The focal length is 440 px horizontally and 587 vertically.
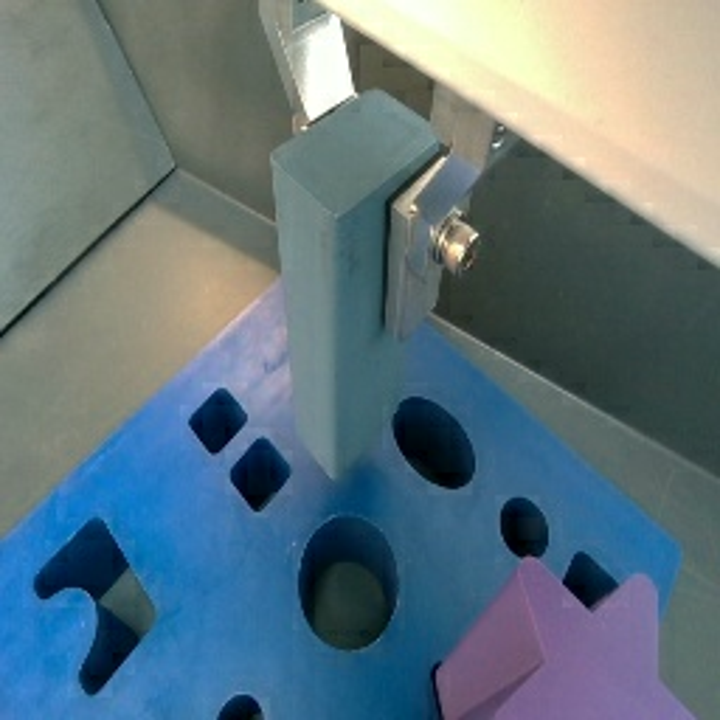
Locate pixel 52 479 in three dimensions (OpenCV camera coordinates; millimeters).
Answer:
(-179, 54, 259)

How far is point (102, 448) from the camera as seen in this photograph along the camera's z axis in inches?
8.43

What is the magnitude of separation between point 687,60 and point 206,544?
19.7 cm

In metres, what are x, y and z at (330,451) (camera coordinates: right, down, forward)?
(-0.008, 0.027, 0.172)

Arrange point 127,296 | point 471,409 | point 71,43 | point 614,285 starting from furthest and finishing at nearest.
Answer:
1. point 71,43
2. point 127,296
3. point 614,285
4. point 471,409

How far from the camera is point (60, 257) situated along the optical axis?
1.083 feet

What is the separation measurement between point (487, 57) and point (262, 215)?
0.313 m

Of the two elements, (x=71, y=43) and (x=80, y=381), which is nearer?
(x=80, y=381)

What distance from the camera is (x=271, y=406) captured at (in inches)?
8.97

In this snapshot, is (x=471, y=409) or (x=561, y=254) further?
(x=561, y=254)

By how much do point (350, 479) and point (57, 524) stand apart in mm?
134

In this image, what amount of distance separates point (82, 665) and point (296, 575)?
0.087 metres

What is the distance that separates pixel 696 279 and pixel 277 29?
239 mm

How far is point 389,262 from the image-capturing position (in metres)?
0.129

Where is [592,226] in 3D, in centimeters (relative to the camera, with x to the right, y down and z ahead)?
(13.9, -5.8, 25.2)

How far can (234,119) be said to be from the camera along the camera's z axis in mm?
344

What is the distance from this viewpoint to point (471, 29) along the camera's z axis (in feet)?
0.246

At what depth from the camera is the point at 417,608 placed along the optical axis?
0.185m

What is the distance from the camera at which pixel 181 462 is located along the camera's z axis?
21.2 centimetres

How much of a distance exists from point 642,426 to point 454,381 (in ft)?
0.466

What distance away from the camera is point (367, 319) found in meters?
0.139

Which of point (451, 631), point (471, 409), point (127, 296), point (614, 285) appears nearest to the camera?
point (451, 631)

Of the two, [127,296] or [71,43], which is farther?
[71,43]
